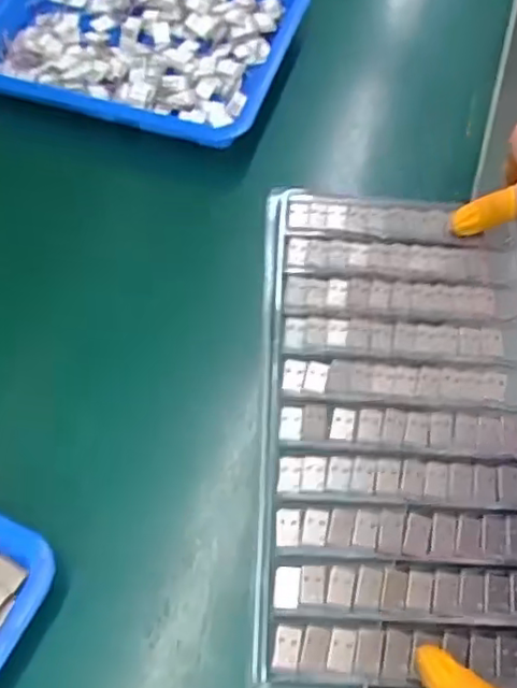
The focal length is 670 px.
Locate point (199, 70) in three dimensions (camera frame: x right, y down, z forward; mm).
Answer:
(-42, -194, 490)

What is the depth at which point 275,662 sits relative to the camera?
0.962 ft

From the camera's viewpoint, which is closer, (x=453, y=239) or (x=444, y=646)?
(x=444, y=646)

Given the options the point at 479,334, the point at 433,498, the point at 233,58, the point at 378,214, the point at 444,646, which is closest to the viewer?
the point at 444,646

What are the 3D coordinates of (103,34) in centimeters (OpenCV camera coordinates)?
(-11.4, -22.8, 51.4)

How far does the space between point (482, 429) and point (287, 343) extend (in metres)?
0.116

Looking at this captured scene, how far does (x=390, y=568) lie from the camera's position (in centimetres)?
31.7

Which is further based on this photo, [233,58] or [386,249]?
[233,58]

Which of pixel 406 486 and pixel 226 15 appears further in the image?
pixel 226 15

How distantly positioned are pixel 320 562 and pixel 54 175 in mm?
336

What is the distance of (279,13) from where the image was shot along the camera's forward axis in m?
0.512

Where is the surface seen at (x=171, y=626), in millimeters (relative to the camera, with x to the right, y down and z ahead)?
(-42, 135, 312)

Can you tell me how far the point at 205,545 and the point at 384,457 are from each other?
0.103 m

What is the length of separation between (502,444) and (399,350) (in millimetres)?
75

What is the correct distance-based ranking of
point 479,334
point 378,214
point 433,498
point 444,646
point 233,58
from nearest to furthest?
point 444,646 → point 433,498 → point 479,334 → point 378,214 → point 233,58

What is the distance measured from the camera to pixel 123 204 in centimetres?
49.8

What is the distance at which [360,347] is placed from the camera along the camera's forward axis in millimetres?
375

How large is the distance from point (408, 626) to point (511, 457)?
0.106 m

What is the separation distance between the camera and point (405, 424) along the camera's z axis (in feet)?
1.163

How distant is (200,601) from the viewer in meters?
0.316

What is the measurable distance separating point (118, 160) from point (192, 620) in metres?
0.319

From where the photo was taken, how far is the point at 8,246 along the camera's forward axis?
1.697ft

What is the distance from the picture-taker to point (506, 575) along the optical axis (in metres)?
0.318
